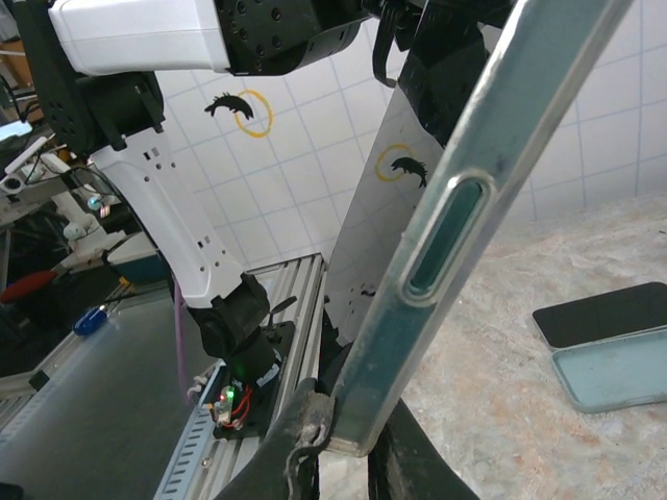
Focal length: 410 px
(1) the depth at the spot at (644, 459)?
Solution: Close to 32.0 cm.
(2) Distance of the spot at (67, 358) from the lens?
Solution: About 79.9 cm from the camera.
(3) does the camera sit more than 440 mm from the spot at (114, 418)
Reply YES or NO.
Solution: YES
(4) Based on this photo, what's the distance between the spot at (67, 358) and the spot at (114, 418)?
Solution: 30.1 cm or so.
